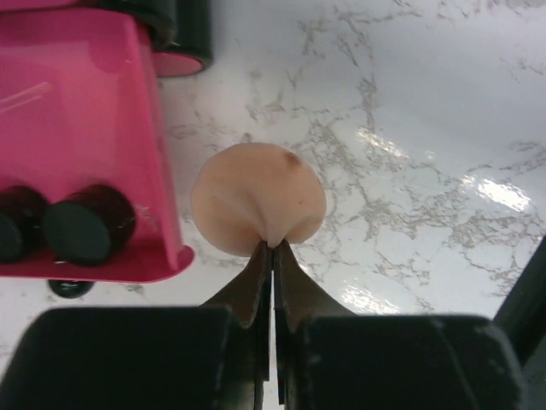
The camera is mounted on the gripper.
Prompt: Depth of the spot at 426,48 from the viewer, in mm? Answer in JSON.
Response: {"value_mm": 234}

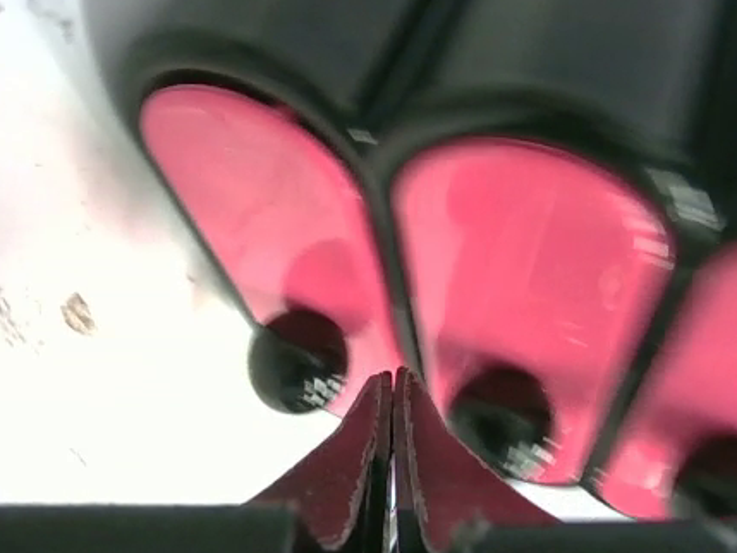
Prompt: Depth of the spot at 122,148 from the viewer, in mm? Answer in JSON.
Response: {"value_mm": 156}

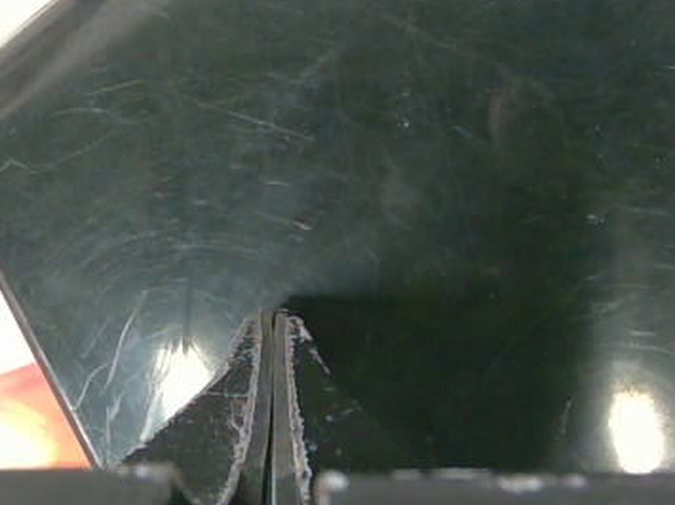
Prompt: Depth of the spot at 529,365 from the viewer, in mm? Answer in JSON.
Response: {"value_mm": 143}

